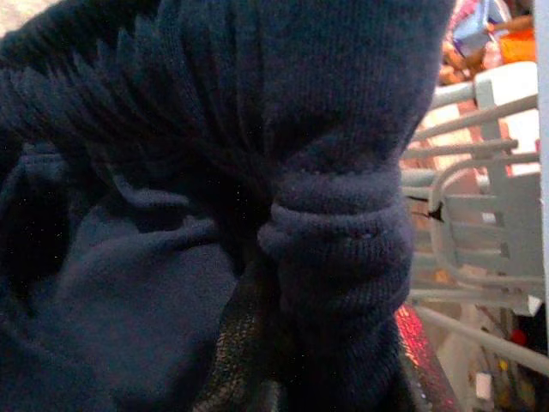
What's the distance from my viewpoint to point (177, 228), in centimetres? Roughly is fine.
11
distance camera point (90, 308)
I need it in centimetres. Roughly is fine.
11
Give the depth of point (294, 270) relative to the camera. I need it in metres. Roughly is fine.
0.06
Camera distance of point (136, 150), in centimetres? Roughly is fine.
11
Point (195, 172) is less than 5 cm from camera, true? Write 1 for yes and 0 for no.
0
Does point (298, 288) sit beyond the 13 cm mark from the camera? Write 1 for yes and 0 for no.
0
